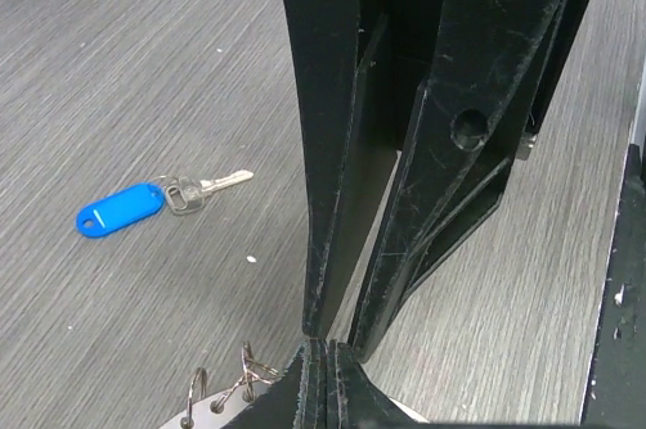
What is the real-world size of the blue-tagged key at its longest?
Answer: About 4.9 cm.
